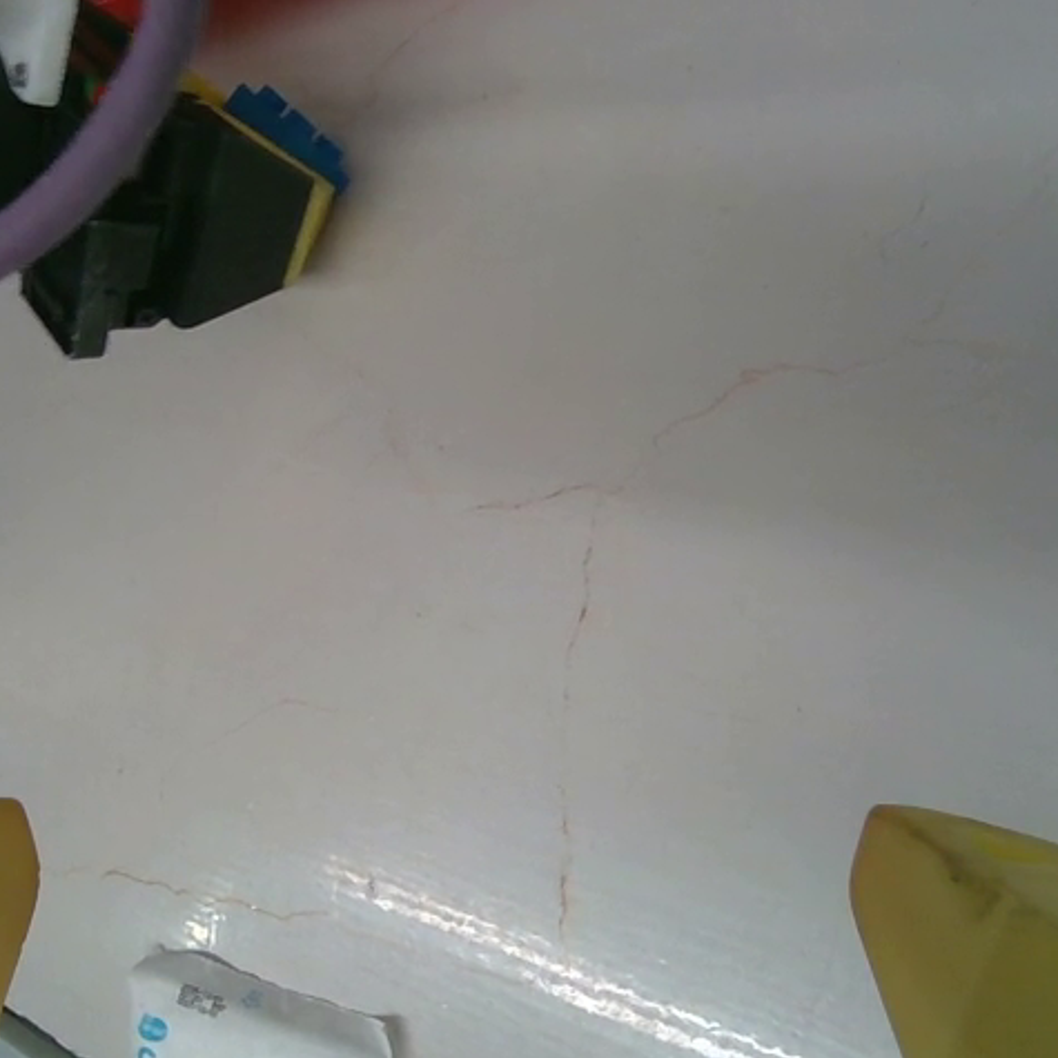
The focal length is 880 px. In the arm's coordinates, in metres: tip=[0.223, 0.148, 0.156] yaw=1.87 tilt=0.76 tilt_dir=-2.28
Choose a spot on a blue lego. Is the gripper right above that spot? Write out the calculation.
Blue lego: pixel (266, 110)
Where the gripper would land: (703, 744)
Gap right in the picture ≈ -0.120 m
Gap up in the picture ≈ 0.193 m
Picture right, in the arm's axes = (cos(yaw), sin(yaw)) = (cos(1.87), sin(1.87)) = (-0.295, 0.956)
Picture up, in the arm's axes = (-sin(yaw), cos(yaw)) = (-0.956, -0.295)
Move = gap right * picture right + gap up * picture up = -0.120 * (-0.295, 0.956) + 0.193 * (-0.956, -0.295) = (-0.149, -0.172) m
Goal = tip + move = (0.223, 0.148) + (-0.149, -0.172) = (0.074, -0.024) m
Distance to move = sqrt((-0.149)^2 + (-0.172)^2) = 0.228 m
Lined up (within 0.02 m)? 0.228 >= 0.02, so no
